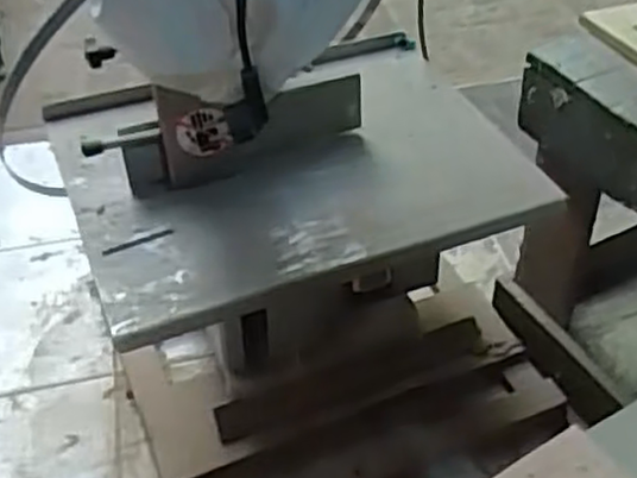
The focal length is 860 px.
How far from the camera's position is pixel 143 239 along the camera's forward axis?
33.39 inches

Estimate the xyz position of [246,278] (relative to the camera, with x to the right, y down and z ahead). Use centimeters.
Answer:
(-6.4, 3.6, 79.1)

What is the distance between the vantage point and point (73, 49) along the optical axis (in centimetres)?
195.1

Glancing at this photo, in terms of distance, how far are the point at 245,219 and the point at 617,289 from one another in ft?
2.19

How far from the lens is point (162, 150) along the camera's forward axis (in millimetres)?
886

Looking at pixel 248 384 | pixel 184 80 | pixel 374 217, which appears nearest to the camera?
pixel 184 80

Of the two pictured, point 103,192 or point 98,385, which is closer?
point 103,192

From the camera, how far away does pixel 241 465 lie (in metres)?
1.04

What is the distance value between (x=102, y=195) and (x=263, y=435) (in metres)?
0.36

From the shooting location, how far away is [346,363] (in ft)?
3.62

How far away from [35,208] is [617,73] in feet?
3.30

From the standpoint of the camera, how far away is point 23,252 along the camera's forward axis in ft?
4.64

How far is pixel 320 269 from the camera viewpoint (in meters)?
0.81

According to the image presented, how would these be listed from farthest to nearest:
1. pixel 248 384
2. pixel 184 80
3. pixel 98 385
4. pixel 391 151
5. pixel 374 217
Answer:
pixel 98 385
pixel 248 384
pixel 391 151
pixel 374 217
pixel 184 80

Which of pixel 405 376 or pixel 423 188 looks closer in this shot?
pixel 423 188

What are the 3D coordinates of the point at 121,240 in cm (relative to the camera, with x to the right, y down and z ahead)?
(-18.8, 0.1, 85.0)

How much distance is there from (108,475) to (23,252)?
47.9 centimetres

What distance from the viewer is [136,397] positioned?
1.16 meters

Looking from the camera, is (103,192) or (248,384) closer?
(103,192)

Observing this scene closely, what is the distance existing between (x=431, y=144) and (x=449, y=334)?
0.29 m

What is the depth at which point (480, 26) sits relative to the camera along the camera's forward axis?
1.99 metres

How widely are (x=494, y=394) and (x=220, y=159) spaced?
0.48m

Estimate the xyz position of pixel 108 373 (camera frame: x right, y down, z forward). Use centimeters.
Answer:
(-28.1, 18.1, 120.4)
